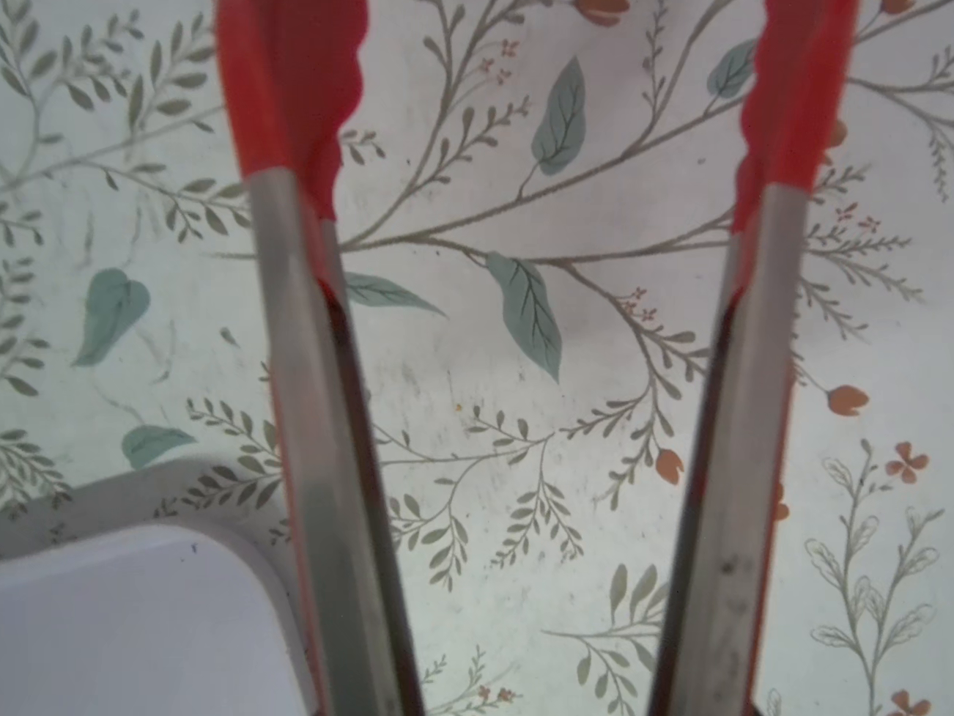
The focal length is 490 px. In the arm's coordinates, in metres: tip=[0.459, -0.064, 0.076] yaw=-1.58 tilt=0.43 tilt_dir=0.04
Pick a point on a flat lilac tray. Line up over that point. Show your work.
Flat lilac tray: pixel (54, 667)
Where the gripper would land: (538, 537)
Offset right in the image ≈ -0.153 m
Offset up in the image ≈ -0.038 m
Image right, in the arm's axes = (cos(yaw), sin(yaw)) = (cos(-1.58), sin(-1.58)) = (-0.009, -1.000)
Image up, in the arm's axes = (-sin(yaw), cos(yaw)) = (1.000, -0.009)
Move = offset right × image right + offset up × image up = -0.153 × (-0.009, -1.000) + (-0.038) × (1.000, -0.009) = (-0.037, 0.153) m
New position = tip + move = (0.459, -0.064) + (-0.037, 0.153) = (0.422, 0.089) m
Length of the move = √((-0.037)² + 0.153²) = 0.157 m
Lined up to begin with (within 0.02 m)? 0.157 ≥ 0.02, so no
